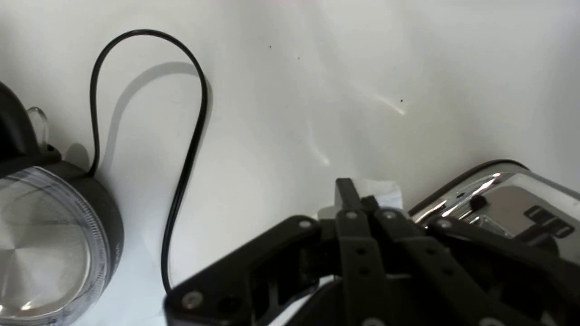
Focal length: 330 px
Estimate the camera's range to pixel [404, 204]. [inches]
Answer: 13.2
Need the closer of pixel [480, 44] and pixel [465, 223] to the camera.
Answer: pixel [465, 223]
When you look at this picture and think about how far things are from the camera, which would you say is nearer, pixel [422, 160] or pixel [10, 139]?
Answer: pixel [10, 139]
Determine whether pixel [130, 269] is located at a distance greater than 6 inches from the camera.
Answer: Yep
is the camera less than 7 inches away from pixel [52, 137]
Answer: Nope
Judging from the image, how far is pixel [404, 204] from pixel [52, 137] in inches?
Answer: 13.3
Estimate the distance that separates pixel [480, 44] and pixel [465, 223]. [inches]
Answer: 9.8
